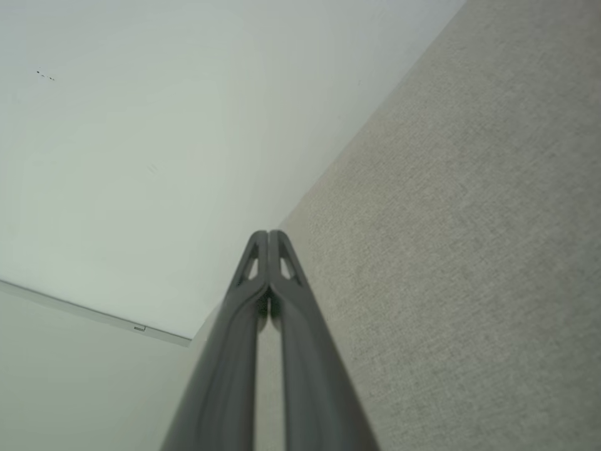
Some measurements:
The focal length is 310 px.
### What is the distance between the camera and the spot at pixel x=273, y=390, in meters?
0.313 meters

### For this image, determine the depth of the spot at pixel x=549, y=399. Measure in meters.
0.141 meters

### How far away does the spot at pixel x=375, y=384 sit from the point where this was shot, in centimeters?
21.6 centimeters

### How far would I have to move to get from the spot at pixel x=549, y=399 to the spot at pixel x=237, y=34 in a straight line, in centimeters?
58.8 centimeters

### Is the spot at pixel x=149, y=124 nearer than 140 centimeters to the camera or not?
yes

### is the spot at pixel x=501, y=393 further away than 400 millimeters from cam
no

